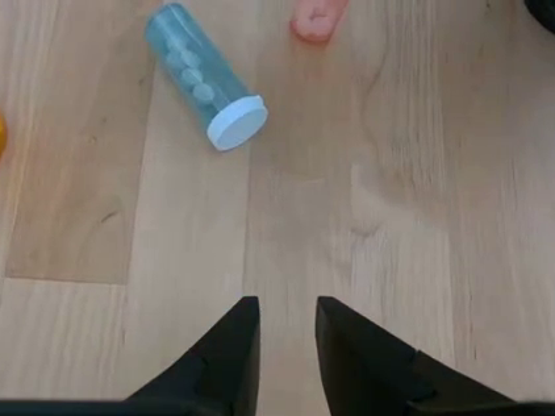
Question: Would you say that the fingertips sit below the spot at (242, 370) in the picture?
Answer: No.

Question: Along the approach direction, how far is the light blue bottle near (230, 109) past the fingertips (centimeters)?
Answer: Something like 7.9 cm.

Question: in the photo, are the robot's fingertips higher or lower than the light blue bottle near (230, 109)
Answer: In the photo, the robot's fingertips appear lower than the light blue bottle near (230, 109).

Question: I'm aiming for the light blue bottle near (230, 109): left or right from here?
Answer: Left!

